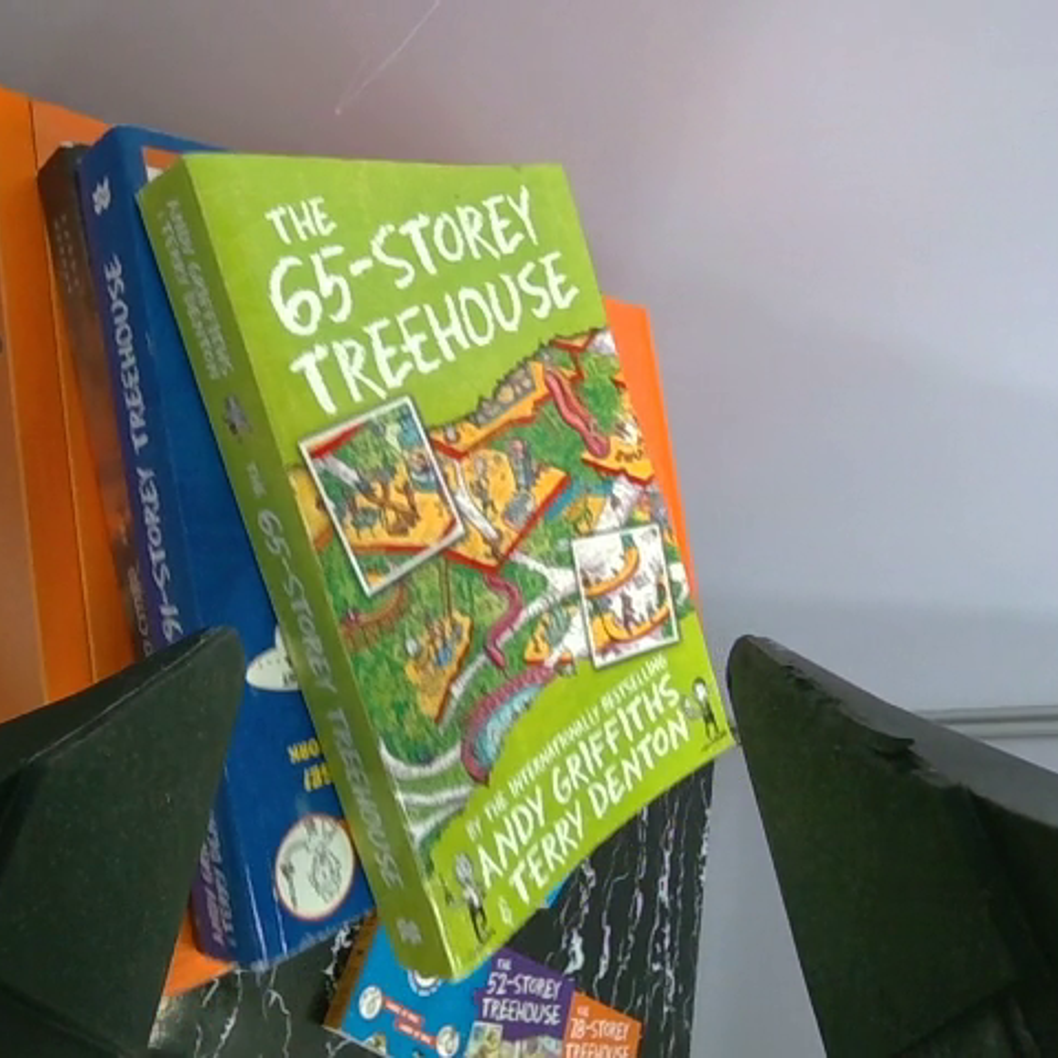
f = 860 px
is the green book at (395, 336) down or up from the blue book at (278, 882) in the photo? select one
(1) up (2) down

1

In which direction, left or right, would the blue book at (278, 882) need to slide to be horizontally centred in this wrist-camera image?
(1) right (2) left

1

